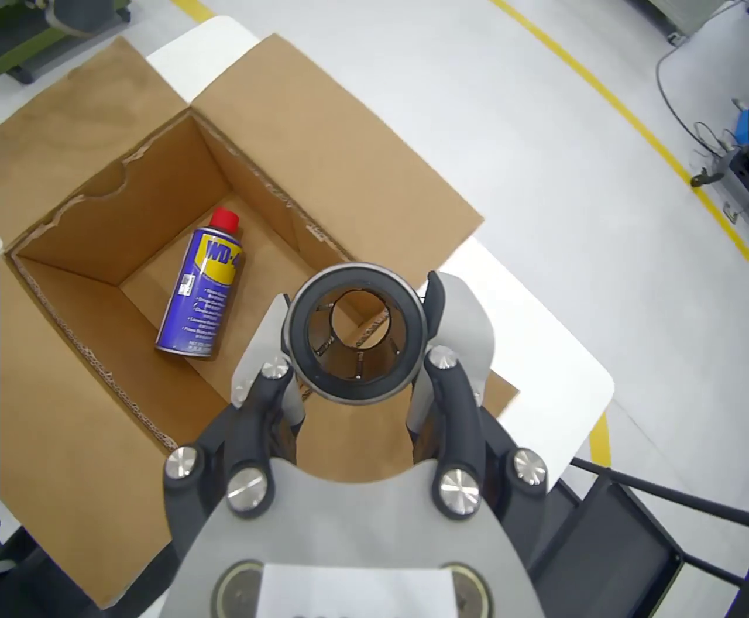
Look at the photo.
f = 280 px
[request] From end to end, how long is the can? A rough figure will do.
[reply] About 0.19 m
[request] Along the viewing direction, how far away is the can? A rough figure will do.
[reply] About 0.34 m
[request] What's nearer the camera in this picture, the box or the hollow metal cylinder?
[reply] The hollow metal cylinder
[request] What's the distance between the box seen at x=110, y=168 and the can seen at x=196, y=308? A rough figure will do.
[reply] About 0.17 m
